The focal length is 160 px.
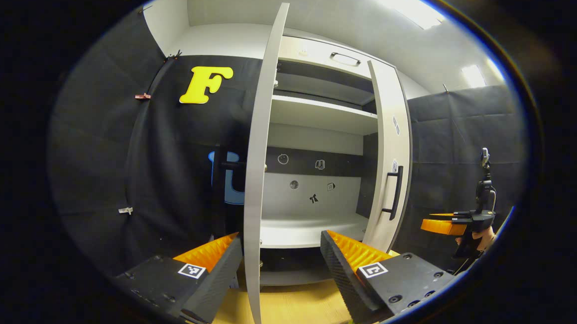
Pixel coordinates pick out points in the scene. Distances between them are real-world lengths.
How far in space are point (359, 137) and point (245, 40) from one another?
105.5 cm

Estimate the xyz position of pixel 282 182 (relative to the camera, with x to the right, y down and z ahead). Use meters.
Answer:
(-0.025, 0.098, 0.672)

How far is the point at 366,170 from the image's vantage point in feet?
2.264

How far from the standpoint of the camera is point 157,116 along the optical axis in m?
0.595

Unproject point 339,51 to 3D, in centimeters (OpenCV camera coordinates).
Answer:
(19.4, -46.2, 43.2)

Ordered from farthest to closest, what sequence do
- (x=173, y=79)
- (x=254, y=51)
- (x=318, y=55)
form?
1. (x=254, y=51)
2. (x=173, y=79)
3. (x=318, y=55)

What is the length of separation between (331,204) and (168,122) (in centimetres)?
94.9

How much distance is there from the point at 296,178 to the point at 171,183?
25.29 inches

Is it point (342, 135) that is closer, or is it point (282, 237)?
point (282, 237)

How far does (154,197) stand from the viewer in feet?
1.995

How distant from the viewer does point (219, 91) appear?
2.412 feet

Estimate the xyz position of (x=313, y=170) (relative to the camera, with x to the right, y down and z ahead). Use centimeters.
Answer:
(11.2, 4.1, 69.2)

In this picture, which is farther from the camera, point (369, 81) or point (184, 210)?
point (184, 210)

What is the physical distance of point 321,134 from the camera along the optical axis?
70.0 cm

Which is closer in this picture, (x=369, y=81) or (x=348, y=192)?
(x=369, y=81)

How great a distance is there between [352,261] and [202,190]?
0.813 m

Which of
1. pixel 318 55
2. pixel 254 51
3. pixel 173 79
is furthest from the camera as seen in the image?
pixel 254 51

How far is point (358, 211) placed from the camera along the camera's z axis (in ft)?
2.322

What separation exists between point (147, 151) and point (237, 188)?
21.76 inches

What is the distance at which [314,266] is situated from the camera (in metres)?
0.520

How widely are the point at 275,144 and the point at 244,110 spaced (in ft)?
1.042

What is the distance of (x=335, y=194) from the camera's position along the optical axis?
27.97 inches

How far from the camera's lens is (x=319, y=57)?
41.9cm
